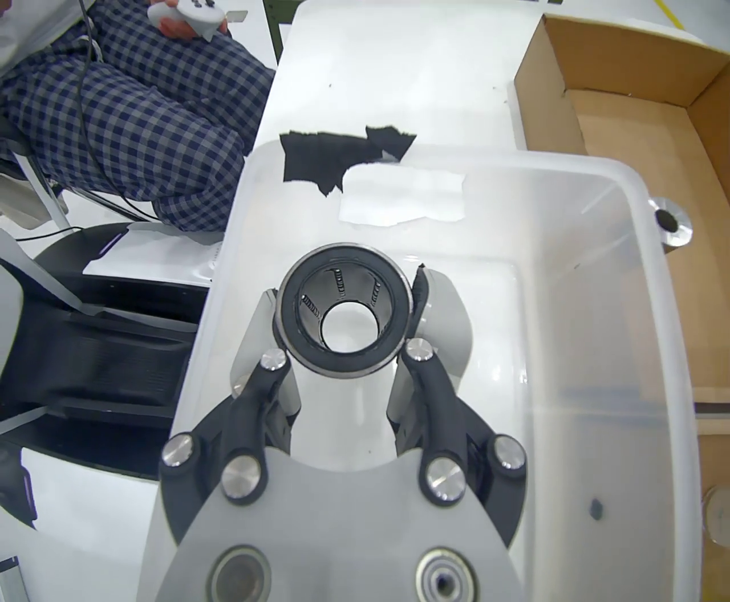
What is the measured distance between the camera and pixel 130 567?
0.335m

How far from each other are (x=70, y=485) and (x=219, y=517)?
572 millimetres

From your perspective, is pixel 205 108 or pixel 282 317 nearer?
pixel 282 317

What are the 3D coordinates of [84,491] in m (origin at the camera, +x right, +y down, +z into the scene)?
(-0.405, 0.303, 0.367)

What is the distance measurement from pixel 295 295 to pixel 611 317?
0.483 feet

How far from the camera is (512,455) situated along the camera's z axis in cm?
6.5

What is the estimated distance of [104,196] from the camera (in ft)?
1.844

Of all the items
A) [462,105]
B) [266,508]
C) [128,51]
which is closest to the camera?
[266,508]

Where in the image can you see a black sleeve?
(345, 263)

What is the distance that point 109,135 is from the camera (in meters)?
0.356

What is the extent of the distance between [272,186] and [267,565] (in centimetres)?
15.7

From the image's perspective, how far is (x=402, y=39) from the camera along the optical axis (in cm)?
31.6

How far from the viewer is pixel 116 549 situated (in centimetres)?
34.2

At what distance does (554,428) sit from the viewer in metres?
0.156

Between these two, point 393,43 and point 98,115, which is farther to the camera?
point 98,115

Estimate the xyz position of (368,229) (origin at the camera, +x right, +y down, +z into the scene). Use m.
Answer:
(0.008, -0.043, 0.198)

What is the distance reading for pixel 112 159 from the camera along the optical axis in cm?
37.3

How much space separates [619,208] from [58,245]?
32.40 inches
